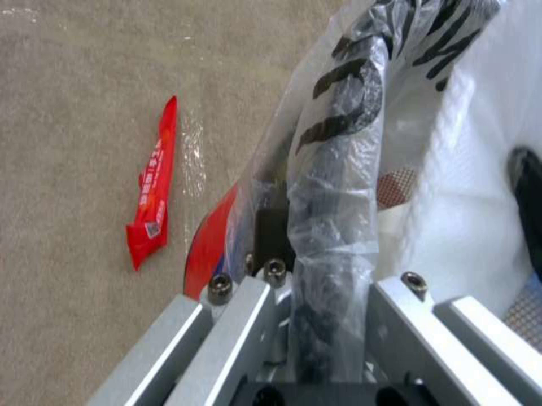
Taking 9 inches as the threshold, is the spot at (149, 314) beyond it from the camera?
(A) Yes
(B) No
A
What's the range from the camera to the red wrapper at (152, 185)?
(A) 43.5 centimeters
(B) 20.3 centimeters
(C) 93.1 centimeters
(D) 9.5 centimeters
A
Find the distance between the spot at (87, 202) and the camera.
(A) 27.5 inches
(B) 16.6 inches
B
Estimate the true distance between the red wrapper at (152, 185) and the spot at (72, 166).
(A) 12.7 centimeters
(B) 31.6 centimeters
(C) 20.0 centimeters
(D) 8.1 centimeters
A
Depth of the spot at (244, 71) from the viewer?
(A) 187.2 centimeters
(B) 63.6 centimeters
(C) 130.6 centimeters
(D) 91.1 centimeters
B
